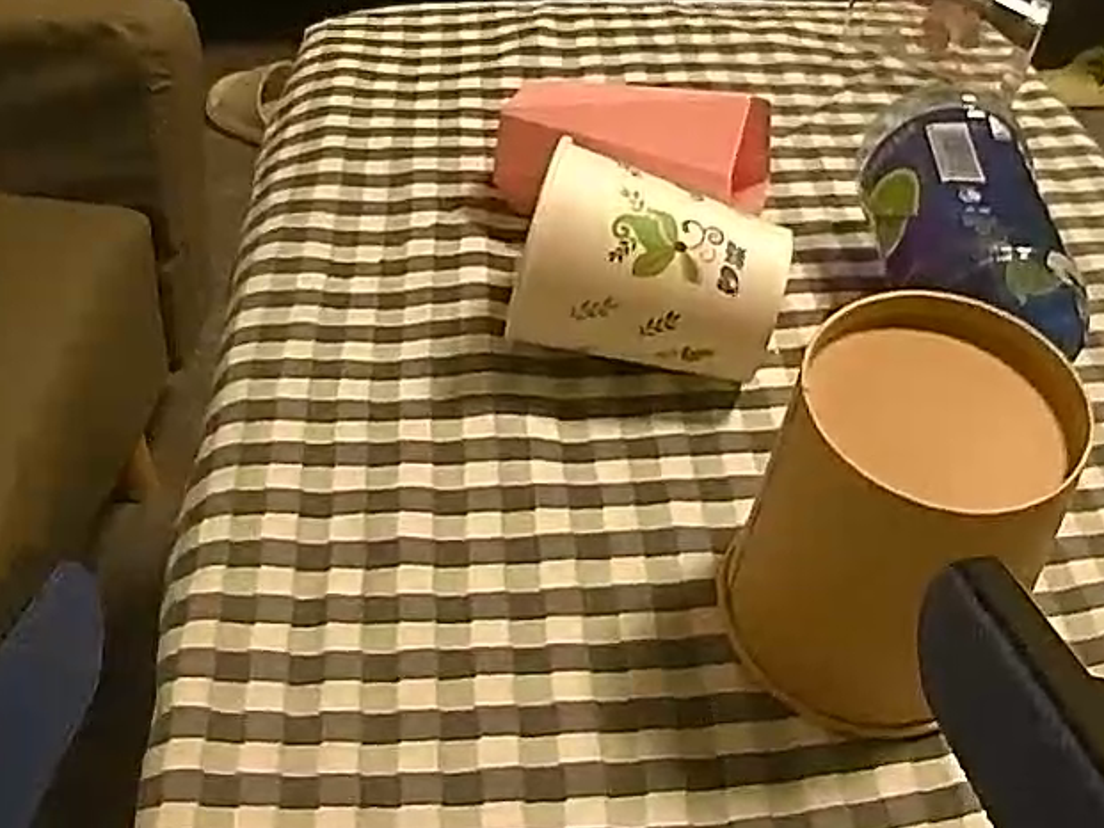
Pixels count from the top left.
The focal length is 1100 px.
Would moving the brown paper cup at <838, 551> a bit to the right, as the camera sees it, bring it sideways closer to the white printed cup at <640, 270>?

No

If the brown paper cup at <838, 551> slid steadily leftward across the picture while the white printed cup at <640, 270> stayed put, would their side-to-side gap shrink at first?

Yes

